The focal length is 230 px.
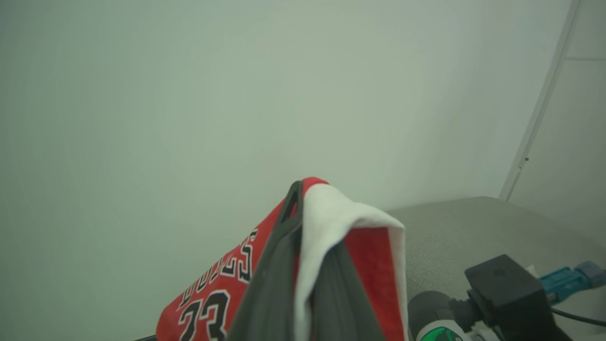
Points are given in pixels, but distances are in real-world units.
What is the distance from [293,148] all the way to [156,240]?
36.8 centimetres

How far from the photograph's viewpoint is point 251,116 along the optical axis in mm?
489

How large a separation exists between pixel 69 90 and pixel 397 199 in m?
0.93

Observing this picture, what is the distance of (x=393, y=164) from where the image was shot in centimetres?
79.5

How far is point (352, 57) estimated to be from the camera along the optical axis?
21.88 inches

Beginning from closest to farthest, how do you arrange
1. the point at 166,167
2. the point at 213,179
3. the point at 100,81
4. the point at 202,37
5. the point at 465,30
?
the point at 100,81 → the point at 202,37 → the point at 166,167 → the point at 213,179 → the point at 465,30

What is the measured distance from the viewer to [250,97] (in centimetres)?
47.3

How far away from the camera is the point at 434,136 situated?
2.800ft

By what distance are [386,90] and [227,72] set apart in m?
0.45

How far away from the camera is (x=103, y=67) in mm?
338

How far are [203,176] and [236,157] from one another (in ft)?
0.26

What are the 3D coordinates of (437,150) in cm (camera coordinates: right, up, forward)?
(52.1, 12.4, 89.8)

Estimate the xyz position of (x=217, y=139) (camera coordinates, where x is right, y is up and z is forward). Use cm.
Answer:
(-18.2, 8.8, 47.2)

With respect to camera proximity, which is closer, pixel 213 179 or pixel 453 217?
pixel 213 179

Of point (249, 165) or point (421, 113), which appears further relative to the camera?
point (421, 113)

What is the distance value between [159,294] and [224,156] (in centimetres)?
36.8

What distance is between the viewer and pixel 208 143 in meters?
0.47

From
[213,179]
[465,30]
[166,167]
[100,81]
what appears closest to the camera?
[100,81]

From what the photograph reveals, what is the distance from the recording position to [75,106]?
0.34 meters

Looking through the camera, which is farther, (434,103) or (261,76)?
(434,103)

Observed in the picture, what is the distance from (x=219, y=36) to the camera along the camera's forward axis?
0.40 meters

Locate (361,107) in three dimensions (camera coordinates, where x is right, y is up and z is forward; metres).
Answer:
(0.155, 0.207, 0.631)

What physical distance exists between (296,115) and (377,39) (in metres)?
0.29
